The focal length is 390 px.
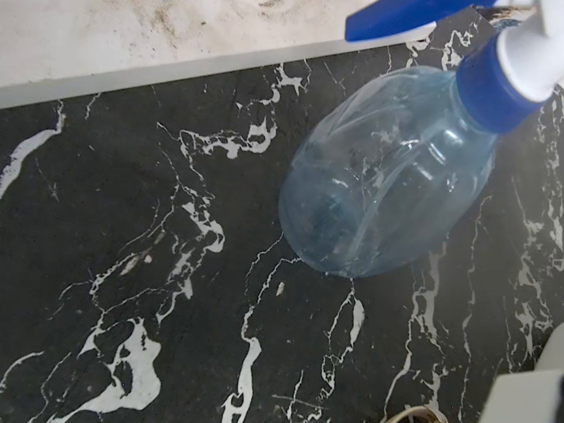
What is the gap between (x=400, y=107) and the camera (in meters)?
0.16

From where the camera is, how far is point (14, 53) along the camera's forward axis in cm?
20.2

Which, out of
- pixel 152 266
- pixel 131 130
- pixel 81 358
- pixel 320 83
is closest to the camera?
pixel 81 358

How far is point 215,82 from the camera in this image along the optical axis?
25.8 centimetres

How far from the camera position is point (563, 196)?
364 millimetres

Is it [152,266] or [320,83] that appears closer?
[152,266]

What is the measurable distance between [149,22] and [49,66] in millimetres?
59

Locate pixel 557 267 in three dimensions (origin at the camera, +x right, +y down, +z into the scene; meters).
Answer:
(0.244, 0.047, 0.327)

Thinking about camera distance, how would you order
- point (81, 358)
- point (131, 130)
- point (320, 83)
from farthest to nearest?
point (320, 83) > point (131, 130) > point (81, 358)

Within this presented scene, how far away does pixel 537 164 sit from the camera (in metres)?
0.37

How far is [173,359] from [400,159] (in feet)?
0.45

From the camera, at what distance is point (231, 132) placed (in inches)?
9.81

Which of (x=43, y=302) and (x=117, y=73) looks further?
(x=117, y=73)

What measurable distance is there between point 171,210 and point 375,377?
0.493 ft

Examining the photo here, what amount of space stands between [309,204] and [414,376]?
0.430ft

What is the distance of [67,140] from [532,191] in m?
0.37

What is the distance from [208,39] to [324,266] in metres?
0.14

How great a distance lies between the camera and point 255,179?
0.24 metres

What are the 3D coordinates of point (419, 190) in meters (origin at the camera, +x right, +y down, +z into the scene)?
(0.057, -0.007, 0.159)

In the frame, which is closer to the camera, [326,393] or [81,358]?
[81,358]

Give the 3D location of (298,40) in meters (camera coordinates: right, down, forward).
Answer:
(0.012, -0.107, 0.278)

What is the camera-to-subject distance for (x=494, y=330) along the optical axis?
0.28m

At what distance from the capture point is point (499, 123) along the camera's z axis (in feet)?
0.46
